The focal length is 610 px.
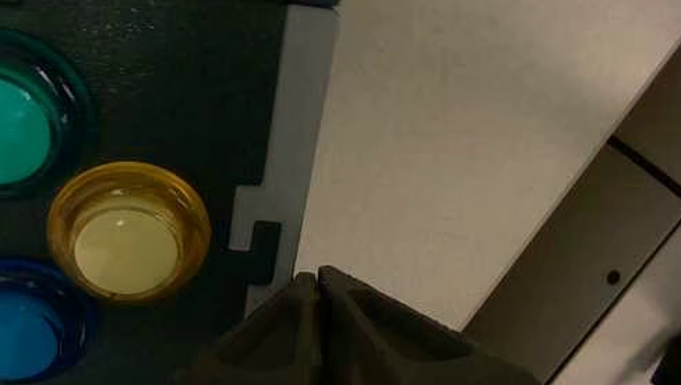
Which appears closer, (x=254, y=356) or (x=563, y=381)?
(x=254, y=356)

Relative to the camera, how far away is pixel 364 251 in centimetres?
25.1

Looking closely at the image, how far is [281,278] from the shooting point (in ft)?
0.41

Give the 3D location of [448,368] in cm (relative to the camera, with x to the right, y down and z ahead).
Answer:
(1.5, 2.5, 8.7)

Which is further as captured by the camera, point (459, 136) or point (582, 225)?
point (582, 225)

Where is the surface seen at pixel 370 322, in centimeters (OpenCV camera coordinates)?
(0.5, 2.2, 10.5)

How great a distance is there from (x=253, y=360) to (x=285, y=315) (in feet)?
0.06

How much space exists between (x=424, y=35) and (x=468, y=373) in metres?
0.15

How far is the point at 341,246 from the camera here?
247 millimetres

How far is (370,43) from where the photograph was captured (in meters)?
0.21

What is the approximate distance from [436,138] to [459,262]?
60 mm

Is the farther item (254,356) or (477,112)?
(477,112)

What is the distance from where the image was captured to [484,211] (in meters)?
0.25

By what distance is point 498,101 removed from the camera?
23.1 cm

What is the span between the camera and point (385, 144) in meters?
0.23

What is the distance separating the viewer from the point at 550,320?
1.396 ft

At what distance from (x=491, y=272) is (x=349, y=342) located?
0.576ft

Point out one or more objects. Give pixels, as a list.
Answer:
- yellow button (127, 242)
